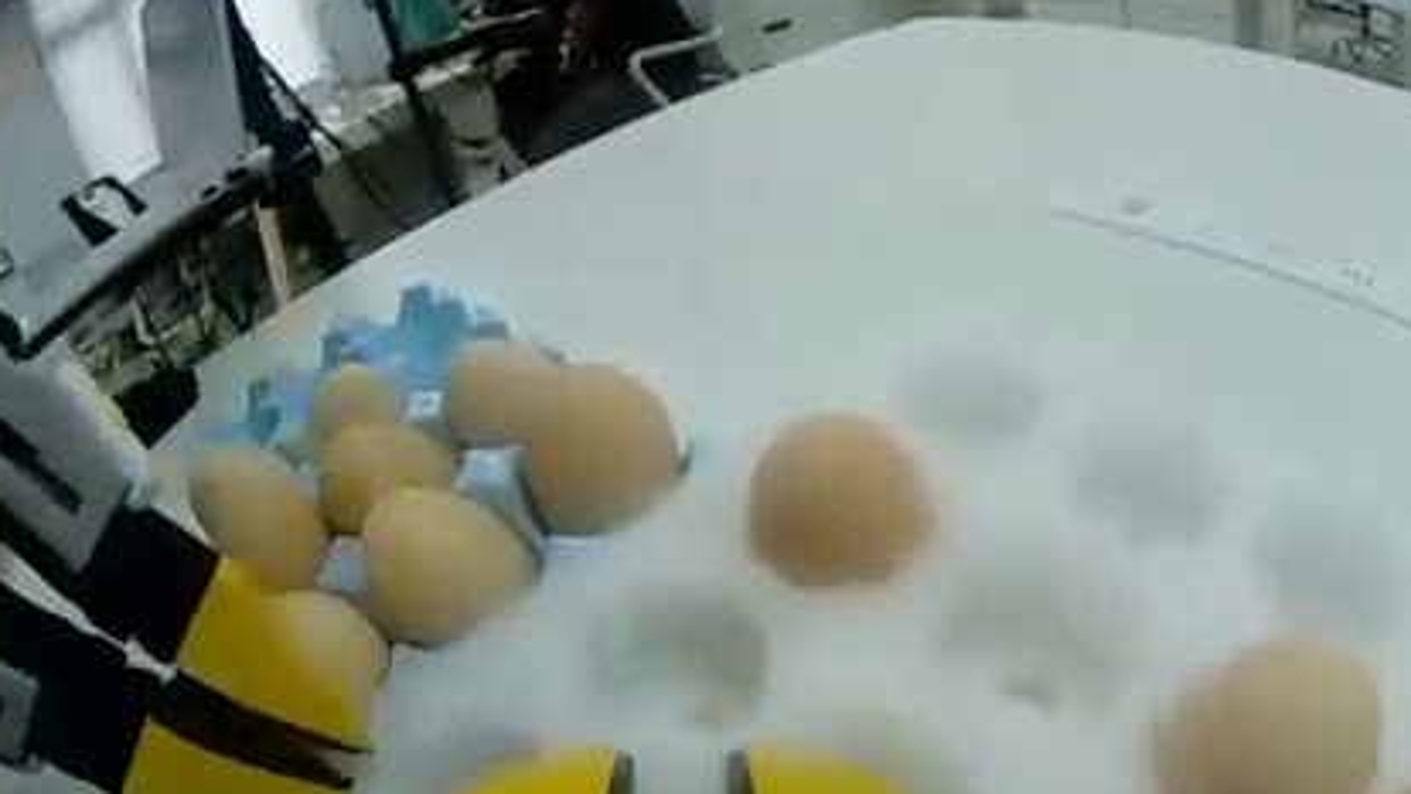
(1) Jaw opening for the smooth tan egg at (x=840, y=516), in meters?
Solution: I'd put it at 0.040 meters.
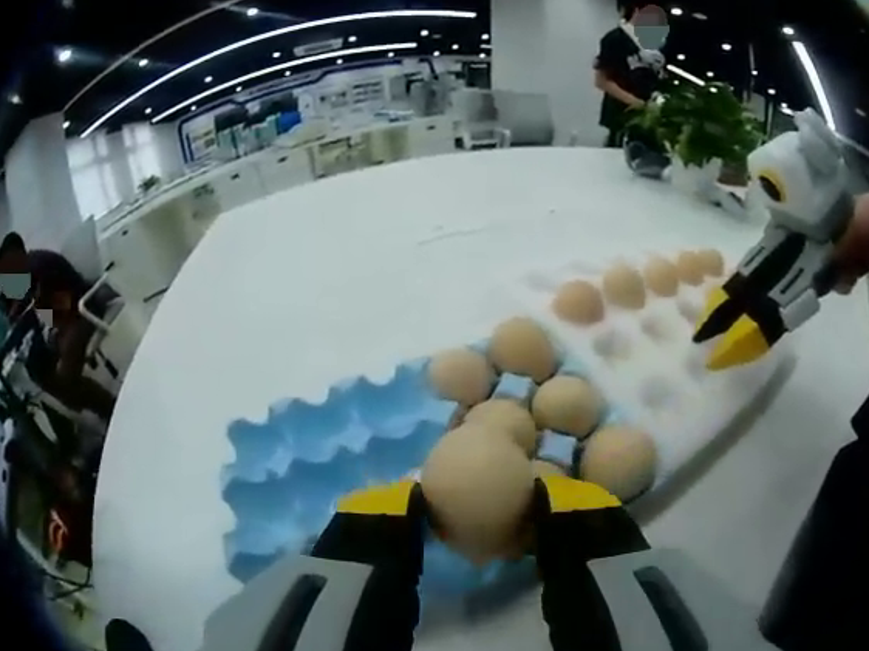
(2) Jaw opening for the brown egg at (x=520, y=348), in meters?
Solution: I'd put it at 0.044 meters.
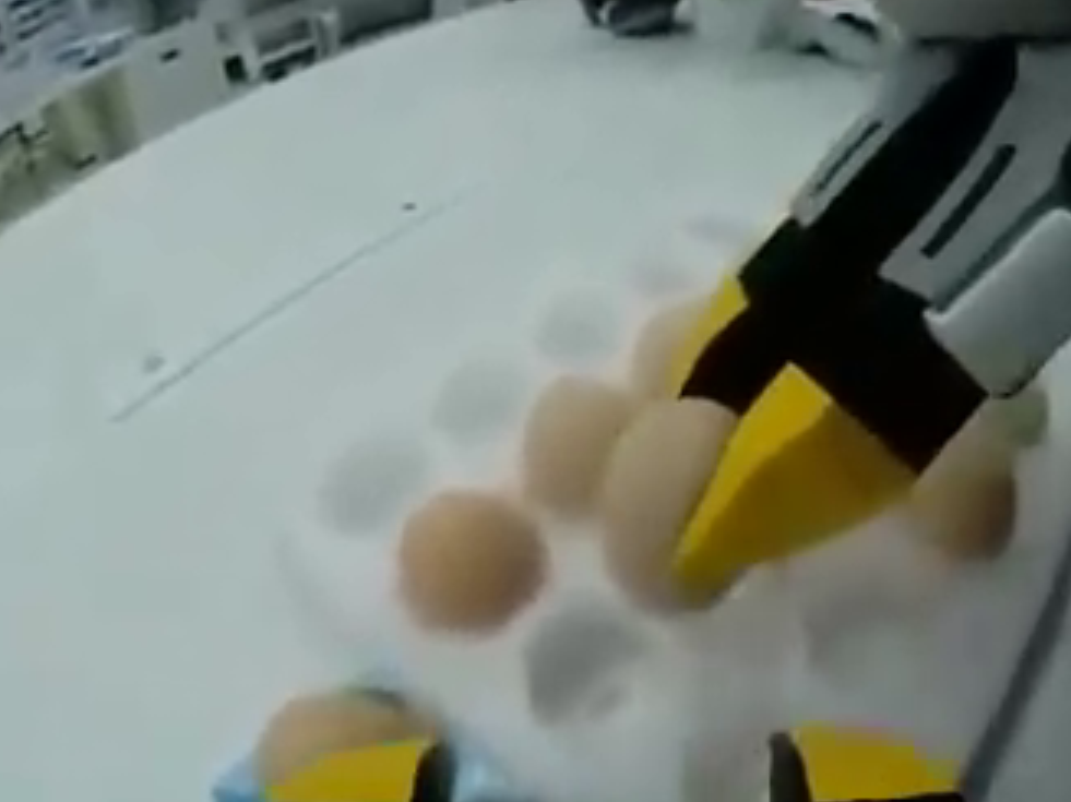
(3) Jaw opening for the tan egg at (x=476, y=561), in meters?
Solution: I'd put it at 0.041 meters.
